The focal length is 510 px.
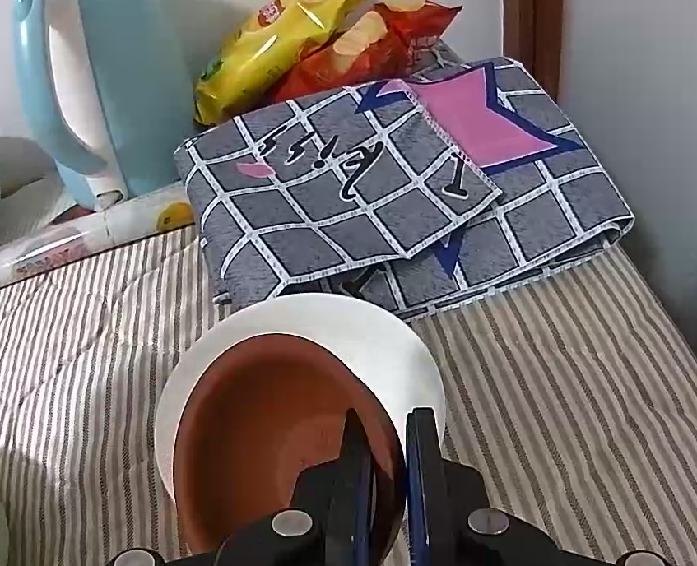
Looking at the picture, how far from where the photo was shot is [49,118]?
28.6cm

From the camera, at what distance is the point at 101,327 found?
32.7 centimetres

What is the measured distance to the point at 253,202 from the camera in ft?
0.968

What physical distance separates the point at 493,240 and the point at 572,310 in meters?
0.065

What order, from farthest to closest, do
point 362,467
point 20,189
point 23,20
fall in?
point 20,189
point 23,20
point 362,467

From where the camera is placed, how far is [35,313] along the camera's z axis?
0.348 m

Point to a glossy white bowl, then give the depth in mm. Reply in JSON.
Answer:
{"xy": [380, 350], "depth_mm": 224}

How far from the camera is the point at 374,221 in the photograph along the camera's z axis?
1.003 ft

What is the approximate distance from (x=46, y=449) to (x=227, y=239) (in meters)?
0.176

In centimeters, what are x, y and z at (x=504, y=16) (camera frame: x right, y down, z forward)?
(17.5, -31.0, 50.9)

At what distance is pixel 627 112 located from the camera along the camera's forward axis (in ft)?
1.359

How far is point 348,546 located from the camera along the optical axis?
0.245 feet

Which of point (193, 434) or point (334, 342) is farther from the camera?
point (334, 342)

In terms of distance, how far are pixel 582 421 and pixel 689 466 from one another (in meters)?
0.064

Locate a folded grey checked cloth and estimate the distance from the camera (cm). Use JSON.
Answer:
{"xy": [405, 194], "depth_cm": 31.6}

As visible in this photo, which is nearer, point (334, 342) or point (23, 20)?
point (334, 342)

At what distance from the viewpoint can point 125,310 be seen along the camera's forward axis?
33.3cm

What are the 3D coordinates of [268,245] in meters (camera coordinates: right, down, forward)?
(-0.042, -0.020, 0.266)

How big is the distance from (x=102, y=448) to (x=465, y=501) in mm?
247
